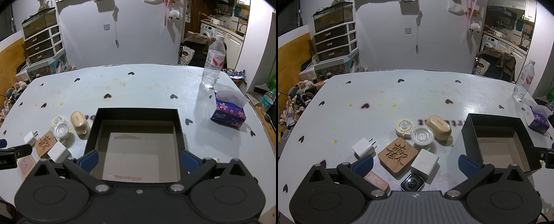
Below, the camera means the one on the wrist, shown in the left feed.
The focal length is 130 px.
Find which of the surface at (106, 176) and the floral tissue box seen at (228, 113) lies farther from the camera. Tell me briefly.
The floral tissue box seen at (228, 113) is the farther one.
Looking at this photo, what's the depth of the surface at (78, 72)? Give it in centimetres. Tell me briefly.
Somewhere near 58.1 centimetres.
please estimate depth for the open black box seen at (136, 143)
Give it in centimetres. Tell me briefly.
It's roughly 31.9 centimetres from the lens.
Which one is deeper in the image, the surface at (212, 140) or the surface at (224, 86)? Tell me briefly.
The surface at (224, 86) is farther.
In this image, which is closer: the surface at (106, 123) or the surface at (174, 165)? Tell me briefly.
The surface at (174, 165) is in front.
camera to the surface at (120, 178) distance pls
Give it in centimetres. Tell me briefly.
26.1 centimetres, roughly.
